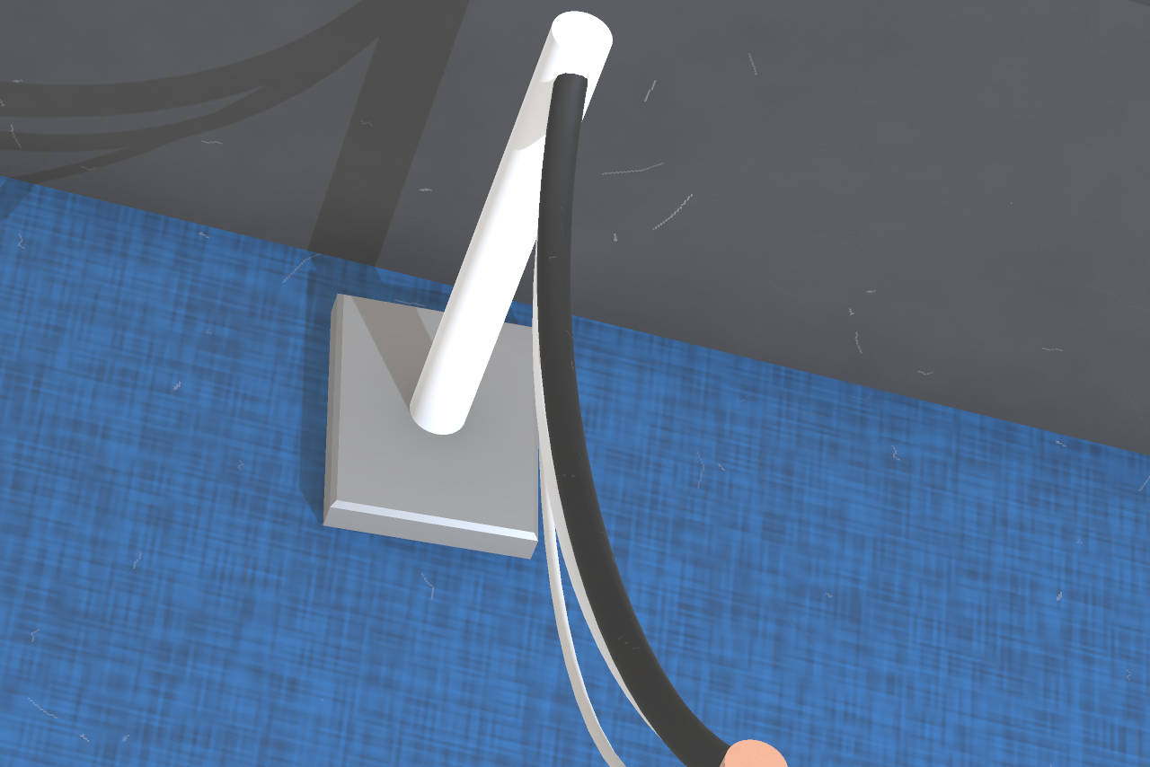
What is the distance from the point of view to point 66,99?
175.1 centimetres

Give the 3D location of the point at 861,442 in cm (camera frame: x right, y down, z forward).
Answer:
(11.0, 2.3, 181.4)

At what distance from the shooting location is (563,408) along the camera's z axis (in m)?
1.515

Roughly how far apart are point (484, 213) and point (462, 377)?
0.080m

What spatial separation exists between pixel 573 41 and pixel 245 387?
0.229 meters

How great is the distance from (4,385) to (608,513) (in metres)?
0.228

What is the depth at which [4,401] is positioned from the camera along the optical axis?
67.53 inches

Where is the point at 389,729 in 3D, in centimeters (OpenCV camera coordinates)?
(-6.5, 12.2, 166.6)

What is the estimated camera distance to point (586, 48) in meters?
1.593

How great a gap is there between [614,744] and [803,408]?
19.0cm

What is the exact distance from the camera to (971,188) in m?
1.747

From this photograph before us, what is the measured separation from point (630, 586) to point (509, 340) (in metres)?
0.109

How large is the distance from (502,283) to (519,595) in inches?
4.76

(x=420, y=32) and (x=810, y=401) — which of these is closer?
(x=420, y=32)

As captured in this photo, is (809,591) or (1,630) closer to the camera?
(1,630)

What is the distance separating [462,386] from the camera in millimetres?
1720

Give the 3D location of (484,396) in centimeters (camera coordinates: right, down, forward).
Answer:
(-3.4, 0.5, 175.7)

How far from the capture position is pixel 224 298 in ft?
5.822

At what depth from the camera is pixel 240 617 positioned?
1680 mm

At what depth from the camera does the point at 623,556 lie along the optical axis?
1746 mm
